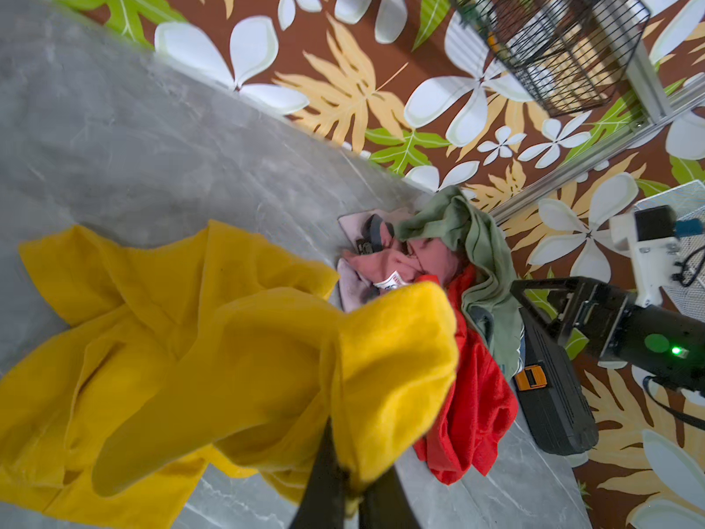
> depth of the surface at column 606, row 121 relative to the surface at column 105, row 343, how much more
~40.1 cm
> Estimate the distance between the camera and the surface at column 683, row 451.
~51.4 cm
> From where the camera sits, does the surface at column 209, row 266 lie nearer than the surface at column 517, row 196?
yes
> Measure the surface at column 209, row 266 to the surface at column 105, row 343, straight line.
~9.1 cm
